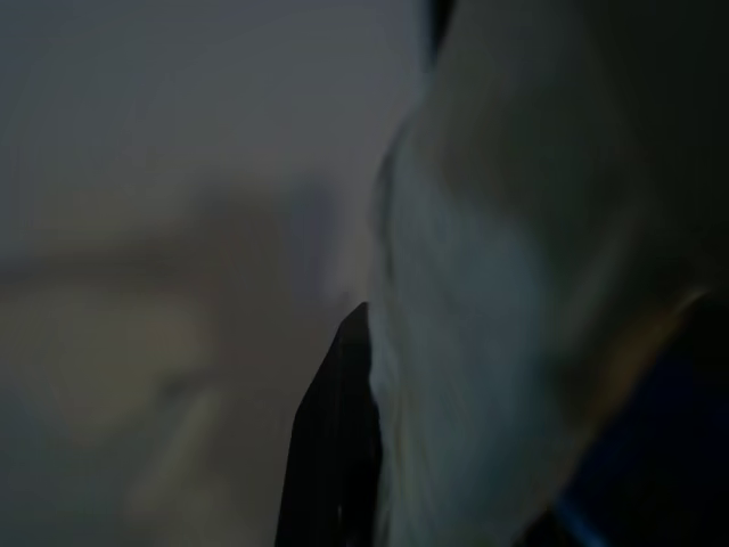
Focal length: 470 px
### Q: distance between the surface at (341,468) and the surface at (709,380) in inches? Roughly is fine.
2 inches

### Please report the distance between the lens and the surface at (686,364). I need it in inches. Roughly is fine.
3 inches

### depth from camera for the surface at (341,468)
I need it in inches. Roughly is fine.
3 inches

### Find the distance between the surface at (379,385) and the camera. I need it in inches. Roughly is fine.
3 inches

